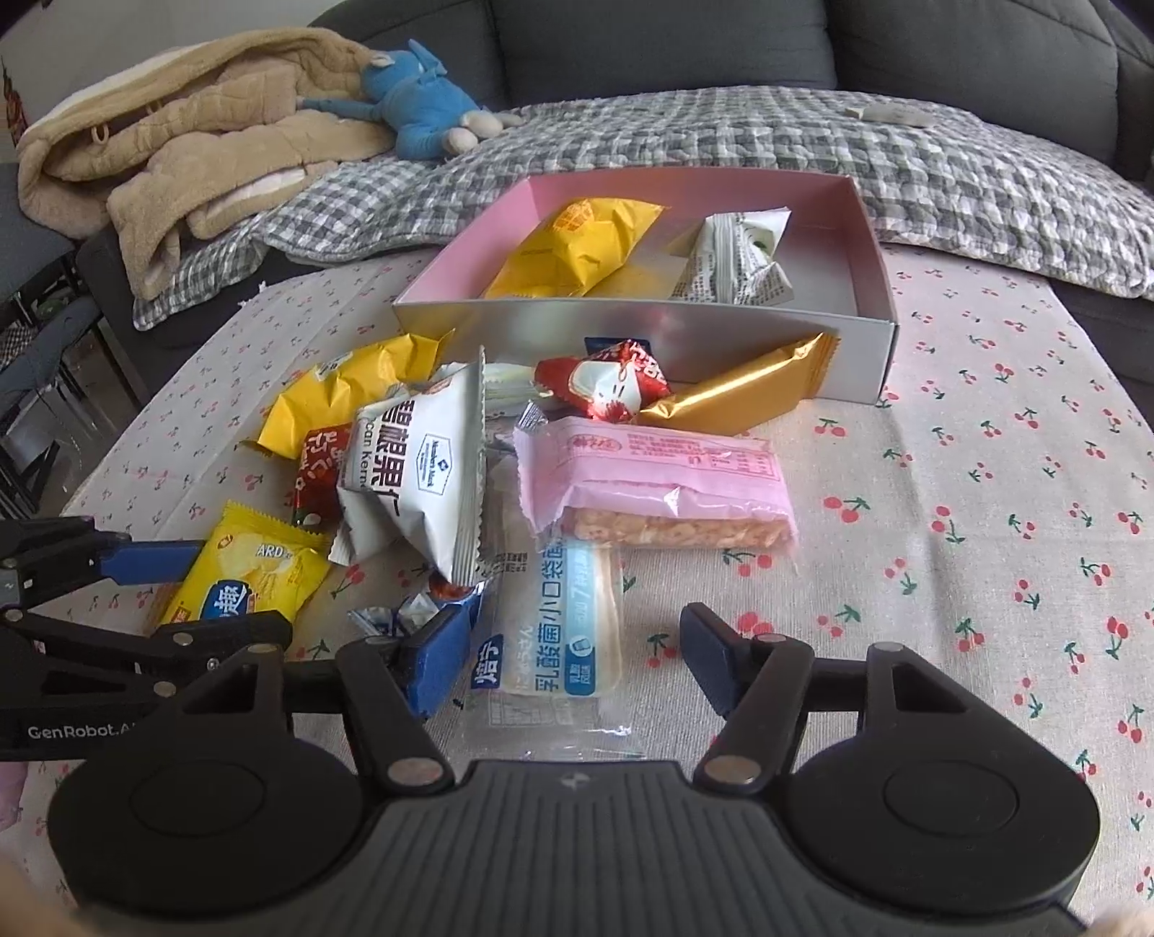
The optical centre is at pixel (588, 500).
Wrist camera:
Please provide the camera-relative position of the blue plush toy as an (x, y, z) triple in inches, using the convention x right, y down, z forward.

(-7.9, -21.4, 24.8)

